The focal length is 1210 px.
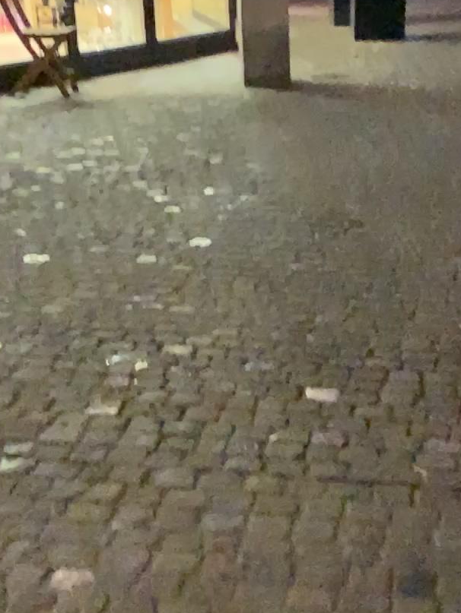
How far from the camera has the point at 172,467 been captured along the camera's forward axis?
2.98 metres

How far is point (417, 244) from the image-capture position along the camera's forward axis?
483 centimetres

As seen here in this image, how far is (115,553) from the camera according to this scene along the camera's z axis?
2.58m

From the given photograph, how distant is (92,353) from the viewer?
12.4 ft

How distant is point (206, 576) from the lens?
2484 millimetres

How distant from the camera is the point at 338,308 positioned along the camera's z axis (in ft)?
13.6

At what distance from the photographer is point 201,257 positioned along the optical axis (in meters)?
4.76

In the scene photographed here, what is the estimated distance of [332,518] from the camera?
2714 mm

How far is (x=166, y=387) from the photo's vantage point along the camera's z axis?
3483mm
